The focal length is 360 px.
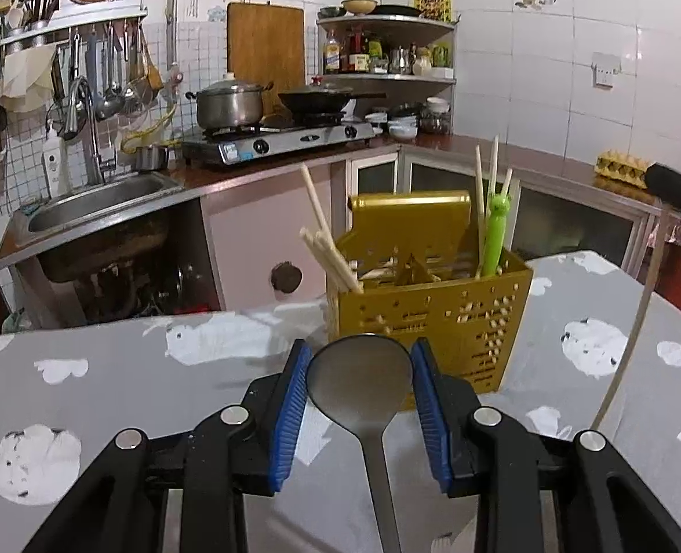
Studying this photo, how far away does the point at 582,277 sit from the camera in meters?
0.467

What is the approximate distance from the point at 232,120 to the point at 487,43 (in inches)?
54.32

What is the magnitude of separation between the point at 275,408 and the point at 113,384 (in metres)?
0.313

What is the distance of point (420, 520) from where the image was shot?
7.99 inches

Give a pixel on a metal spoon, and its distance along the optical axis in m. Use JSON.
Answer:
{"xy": [360, 385], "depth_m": 0.117}

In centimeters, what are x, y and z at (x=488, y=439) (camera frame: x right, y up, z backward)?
(3.3, -3.7, -7.0)

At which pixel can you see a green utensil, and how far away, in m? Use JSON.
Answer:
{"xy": [496, 235], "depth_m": 0.282}

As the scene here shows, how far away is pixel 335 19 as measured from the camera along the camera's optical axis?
149.5cm

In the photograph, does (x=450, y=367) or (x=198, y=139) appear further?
(x=198, y=139)

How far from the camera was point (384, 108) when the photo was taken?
1.987 metres

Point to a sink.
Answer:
(99, 206)

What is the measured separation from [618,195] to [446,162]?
698 mm

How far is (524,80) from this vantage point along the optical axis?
1.434 meters

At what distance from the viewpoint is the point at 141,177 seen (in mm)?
1078

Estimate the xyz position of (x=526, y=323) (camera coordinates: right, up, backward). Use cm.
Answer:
(21.9, -5.7, -38.2)

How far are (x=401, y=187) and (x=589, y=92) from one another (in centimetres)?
106.3

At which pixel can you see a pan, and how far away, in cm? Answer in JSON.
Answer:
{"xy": [317, 100], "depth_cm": 129.9}

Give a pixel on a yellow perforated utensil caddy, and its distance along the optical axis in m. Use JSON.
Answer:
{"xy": [429, 298], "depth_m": 0.238}

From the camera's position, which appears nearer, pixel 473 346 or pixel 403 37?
pixel 473 346

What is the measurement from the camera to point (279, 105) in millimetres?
1560

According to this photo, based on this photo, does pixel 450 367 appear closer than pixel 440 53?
Yes

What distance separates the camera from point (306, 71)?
1638mm
